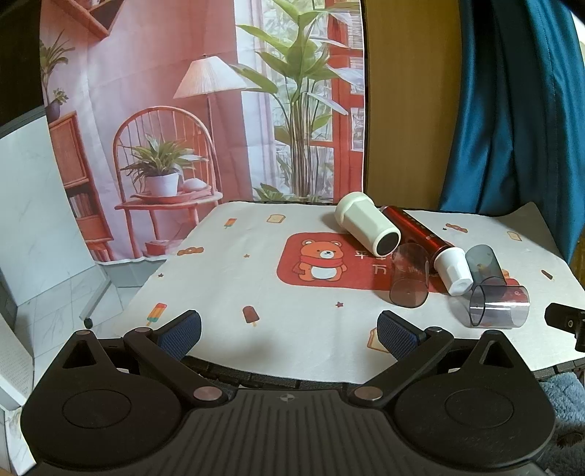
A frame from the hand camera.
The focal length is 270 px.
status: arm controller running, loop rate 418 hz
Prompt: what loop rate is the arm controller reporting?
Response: 418 hz

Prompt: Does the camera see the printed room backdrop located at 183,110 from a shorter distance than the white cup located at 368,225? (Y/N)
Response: N

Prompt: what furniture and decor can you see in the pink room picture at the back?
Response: a chair, a lamp, potted plants and shelves

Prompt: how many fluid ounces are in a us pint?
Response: 16 fluid ounces

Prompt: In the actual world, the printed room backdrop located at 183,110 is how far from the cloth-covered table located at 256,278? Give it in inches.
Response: ~24.7 in

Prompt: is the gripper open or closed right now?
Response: open

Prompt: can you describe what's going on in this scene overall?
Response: a black two-fingered gripper is held over a table with a white cover that has a bear and small patches printed on it. a few cups and cylinder-shaped items are grouped toward the back right. behind the table there's a pink room scene with plants, a chair and a lamp, plus a blue curtain on the right.

